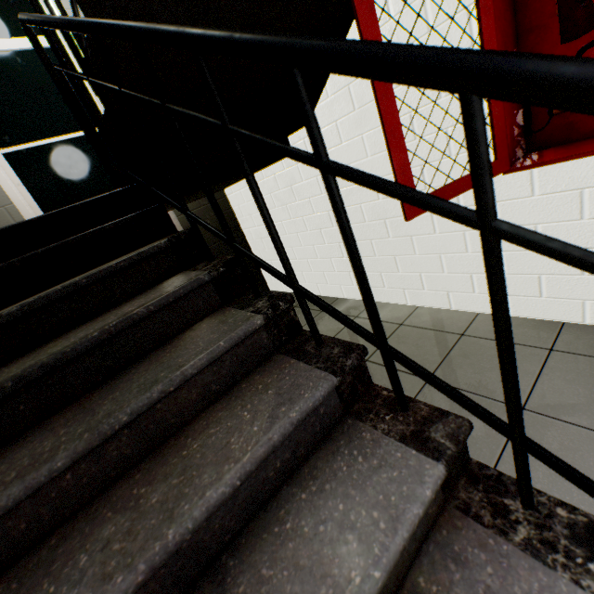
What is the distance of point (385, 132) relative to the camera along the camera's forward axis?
1174 mm

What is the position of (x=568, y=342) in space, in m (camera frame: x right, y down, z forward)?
(1.61, 0.27, 1.76)

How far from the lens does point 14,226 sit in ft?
5.03

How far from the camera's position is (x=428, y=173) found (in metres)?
2.03

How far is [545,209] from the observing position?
1674 millimetres

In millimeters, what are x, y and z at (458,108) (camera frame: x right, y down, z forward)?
(933, -1094, 1721)

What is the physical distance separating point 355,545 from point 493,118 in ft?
5.54

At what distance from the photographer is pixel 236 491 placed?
29.8 inches

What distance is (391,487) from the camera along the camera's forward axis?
0.73 metres

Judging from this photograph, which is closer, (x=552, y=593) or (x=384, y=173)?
(x=552, y=593)

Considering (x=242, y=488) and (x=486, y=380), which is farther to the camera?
(x=486, y=380)

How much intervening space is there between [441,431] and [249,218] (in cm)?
366

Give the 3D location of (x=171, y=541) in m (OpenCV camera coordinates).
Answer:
(-0.27, 0.53, 0.64)

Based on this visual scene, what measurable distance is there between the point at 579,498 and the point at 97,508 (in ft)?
5.40

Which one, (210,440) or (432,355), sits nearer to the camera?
(210,440)

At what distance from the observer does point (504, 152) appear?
1.40 m

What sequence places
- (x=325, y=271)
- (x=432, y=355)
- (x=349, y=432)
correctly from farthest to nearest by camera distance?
(x=325, y=271) → (x=432, y=355) → (x=349, y=432)

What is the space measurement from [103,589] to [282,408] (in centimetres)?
51

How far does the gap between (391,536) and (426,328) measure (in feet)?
6.36

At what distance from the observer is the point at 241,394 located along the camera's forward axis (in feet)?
3.27

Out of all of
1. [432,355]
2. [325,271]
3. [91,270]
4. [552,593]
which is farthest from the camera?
[325,271]

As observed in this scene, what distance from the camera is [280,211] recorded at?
3.43 meters

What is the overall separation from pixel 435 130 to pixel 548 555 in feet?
6.70
